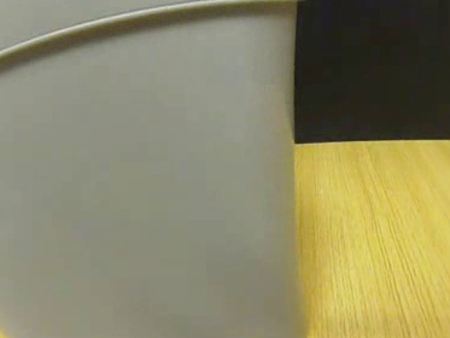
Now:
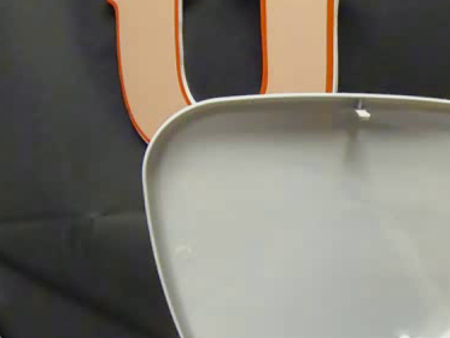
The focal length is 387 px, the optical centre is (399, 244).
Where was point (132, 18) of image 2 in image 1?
out of view
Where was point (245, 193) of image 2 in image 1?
out of view
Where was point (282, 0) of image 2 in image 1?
out of view
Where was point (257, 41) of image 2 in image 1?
out of view
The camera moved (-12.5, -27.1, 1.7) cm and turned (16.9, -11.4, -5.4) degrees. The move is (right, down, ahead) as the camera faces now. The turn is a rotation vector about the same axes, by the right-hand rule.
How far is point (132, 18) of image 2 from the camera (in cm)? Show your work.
Match in image 1: out of view, so can't triangulate
Depth ≈ 26.8 cm
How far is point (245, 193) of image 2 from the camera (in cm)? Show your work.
Match in image 1: out of view, so can't triangulate
Depth ≈ 17.1 cm
